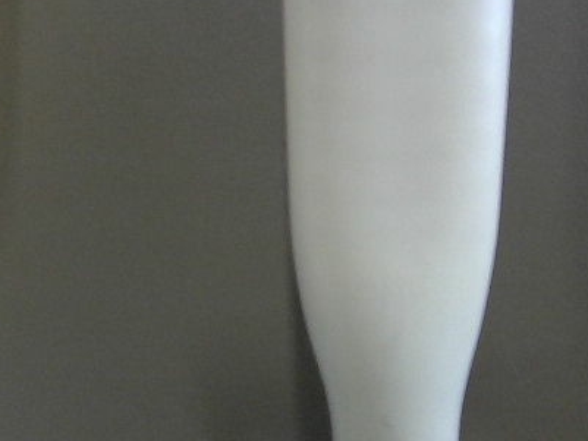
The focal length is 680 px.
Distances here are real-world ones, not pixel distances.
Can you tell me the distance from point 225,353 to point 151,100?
10.2cm

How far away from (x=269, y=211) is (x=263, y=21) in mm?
68

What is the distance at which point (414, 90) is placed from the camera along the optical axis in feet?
0.358

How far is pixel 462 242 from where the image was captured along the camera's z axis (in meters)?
0.114

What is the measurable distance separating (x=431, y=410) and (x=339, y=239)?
0.114ft

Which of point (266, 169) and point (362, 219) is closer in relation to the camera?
point (362, 219)

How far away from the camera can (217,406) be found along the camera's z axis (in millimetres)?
278

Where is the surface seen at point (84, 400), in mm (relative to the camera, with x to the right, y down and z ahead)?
(-86, 74, 289)

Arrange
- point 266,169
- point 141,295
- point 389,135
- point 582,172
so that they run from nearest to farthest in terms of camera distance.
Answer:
point 389,135 → point 582,172 → point 266,169 → point 141,295

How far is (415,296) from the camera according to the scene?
115mm

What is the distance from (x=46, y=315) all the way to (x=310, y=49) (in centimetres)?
20.6

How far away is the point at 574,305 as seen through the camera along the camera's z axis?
0.238 metres

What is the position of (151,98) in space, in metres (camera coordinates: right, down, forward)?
(-0.051, -0.044, 0.244)

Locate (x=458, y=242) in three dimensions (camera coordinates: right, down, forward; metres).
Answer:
(0.028, 0.004, 0.114)

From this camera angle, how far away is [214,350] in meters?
0.270

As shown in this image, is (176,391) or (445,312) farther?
(176,391)

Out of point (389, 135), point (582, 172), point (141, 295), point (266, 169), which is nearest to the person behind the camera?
point (389, 135)

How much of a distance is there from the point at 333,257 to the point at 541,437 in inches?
7.10

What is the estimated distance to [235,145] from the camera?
0.799ft

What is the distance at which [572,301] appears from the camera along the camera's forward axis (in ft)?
0.780

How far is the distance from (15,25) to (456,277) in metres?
0.199

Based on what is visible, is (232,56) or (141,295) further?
(141,295)

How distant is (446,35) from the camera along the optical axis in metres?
0.108
